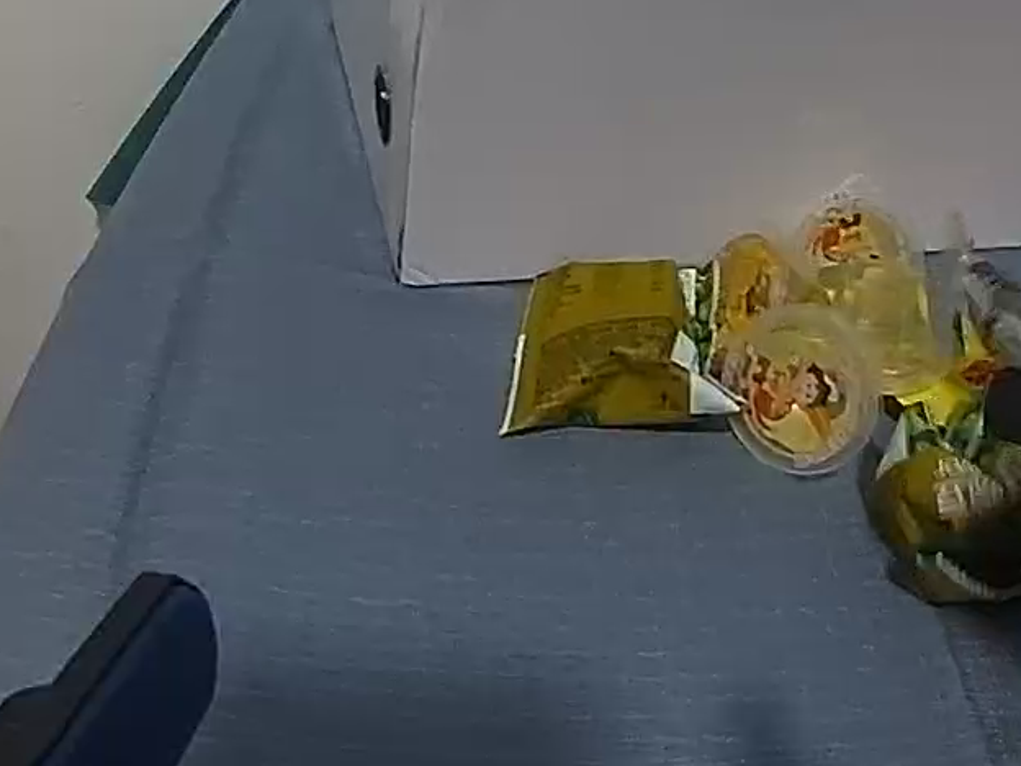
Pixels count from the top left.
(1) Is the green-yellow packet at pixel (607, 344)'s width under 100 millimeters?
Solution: yes
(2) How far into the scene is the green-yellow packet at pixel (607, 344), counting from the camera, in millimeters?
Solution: 278
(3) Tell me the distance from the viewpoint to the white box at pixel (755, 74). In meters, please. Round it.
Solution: 0.30
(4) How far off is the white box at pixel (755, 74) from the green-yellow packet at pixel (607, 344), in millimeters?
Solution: 96
